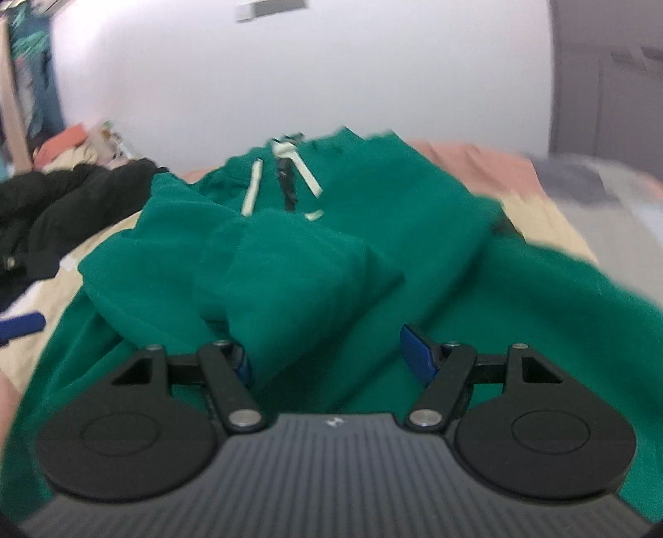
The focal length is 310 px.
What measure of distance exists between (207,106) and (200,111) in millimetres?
53

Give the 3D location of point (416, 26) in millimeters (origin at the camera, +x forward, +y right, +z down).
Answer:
(1094, 369, -1116)

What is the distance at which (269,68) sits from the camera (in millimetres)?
1286

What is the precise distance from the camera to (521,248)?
211 millimetres

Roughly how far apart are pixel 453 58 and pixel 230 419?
5.279ft

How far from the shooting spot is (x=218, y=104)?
1.408 metres

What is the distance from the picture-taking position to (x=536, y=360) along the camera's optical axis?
0.076m

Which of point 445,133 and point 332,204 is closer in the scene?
point 332,204

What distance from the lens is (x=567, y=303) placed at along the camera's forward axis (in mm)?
162

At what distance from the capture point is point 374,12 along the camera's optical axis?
3.534ft

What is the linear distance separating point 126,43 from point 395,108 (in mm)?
1644

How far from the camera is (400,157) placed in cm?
36.3

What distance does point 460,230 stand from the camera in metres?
0.238

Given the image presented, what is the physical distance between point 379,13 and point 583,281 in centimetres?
149.7

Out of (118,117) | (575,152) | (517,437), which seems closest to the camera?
(517,437)

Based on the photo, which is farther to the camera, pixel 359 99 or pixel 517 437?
pixel 359 99

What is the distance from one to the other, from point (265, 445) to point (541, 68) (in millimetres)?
1807

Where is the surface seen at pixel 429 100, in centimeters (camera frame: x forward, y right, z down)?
(130.7, 44.4, -80.2)

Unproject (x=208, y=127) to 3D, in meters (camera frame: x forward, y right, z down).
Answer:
(1.487, -0.716, -0.765)

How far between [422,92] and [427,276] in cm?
140.6

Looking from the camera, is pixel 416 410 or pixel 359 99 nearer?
pixel 416 410

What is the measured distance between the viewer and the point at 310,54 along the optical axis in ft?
4.049

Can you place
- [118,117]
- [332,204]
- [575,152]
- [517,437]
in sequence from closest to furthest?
[517,437] → [332,204] → [575,152] → [118,117]
